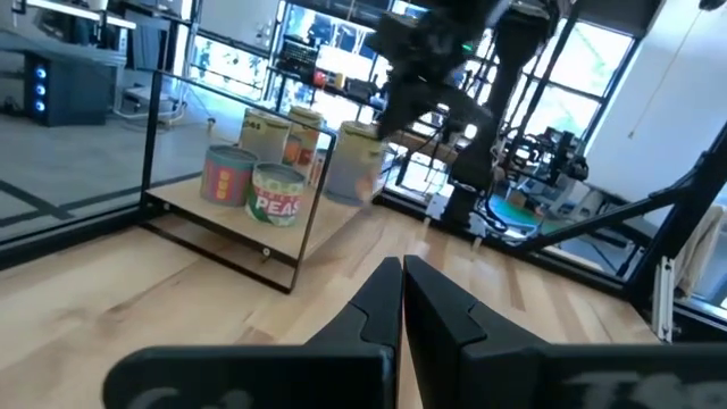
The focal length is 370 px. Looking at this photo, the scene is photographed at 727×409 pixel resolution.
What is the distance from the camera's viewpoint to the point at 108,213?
1.316 ft

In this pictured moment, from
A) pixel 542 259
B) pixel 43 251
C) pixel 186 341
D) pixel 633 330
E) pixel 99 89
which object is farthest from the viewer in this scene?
pixel 99 89

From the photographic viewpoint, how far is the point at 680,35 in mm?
3660

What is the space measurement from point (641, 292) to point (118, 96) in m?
4.188

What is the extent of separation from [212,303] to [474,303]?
1.084 feet

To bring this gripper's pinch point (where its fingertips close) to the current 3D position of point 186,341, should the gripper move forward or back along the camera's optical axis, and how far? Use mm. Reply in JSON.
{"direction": "forward", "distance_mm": 189}

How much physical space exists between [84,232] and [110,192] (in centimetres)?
220.9

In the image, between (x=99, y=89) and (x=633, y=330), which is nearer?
(x=633, y=330)

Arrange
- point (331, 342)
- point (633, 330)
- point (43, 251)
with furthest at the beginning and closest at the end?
point (633, 330)
point (43, 251)
point (331, 342)

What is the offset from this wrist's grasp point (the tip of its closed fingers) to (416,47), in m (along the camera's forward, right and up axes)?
(0.243, 0.037, 0.174)

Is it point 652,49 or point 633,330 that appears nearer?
point 633,330

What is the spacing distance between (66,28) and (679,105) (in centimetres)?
568.8

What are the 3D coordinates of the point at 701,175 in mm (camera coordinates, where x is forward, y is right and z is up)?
(619, 568, 56)

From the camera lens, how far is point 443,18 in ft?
1.214

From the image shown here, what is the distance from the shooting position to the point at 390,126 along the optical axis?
429mm

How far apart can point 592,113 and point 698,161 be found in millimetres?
4185

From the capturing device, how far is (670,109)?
149.55 inches

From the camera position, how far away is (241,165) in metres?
0.444

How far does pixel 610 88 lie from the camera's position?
4008mm

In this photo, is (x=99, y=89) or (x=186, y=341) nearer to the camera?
(x=186, y=341)

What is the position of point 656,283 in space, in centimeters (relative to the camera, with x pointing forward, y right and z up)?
(65.7, 52.1, -13.5)

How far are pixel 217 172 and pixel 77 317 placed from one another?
0.203m

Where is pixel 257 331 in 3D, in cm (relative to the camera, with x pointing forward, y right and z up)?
(33.4, -10.0, -11.2)

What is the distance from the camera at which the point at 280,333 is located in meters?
0.341

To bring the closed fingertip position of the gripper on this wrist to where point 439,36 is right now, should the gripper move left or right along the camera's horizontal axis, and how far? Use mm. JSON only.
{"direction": "right", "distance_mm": 60}

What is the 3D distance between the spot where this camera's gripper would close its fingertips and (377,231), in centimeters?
53.1

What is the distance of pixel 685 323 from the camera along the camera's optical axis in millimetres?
680
